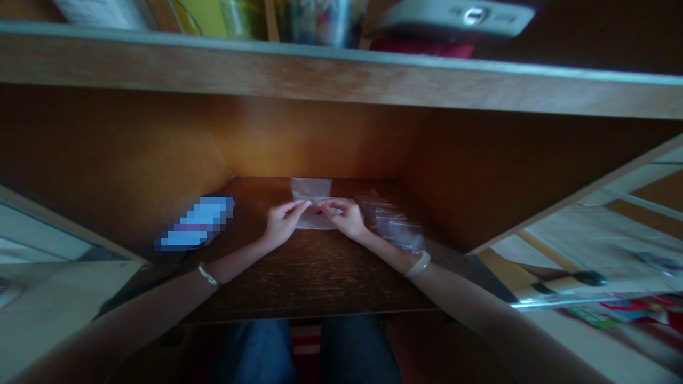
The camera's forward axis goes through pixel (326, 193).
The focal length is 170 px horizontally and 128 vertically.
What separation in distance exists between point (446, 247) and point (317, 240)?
0.270 meters

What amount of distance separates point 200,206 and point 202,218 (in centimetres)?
3.3

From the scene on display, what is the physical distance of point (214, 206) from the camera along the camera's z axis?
36.2 centimetres

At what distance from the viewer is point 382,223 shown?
0.386 m

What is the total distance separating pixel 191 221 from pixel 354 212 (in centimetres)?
31.1

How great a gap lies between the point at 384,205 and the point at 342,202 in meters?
0.153

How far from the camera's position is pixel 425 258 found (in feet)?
0.878

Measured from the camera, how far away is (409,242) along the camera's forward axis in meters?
0.350

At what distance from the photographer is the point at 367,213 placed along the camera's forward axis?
42.2cm

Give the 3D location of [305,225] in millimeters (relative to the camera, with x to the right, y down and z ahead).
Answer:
(-47, 96, 386)

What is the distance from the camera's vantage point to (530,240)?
40.5 centimetres

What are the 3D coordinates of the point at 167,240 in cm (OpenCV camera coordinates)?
(-27.3, 10.8, 29.3)

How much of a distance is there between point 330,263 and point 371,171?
0.394 meters

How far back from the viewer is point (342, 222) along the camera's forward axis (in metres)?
0.316

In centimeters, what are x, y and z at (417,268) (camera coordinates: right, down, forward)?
(14.0, 15.3, 26.0)

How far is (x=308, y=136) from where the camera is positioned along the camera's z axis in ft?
1.556

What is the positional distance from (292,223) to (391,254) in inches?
7.26

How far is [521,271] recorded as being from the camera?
421 mm
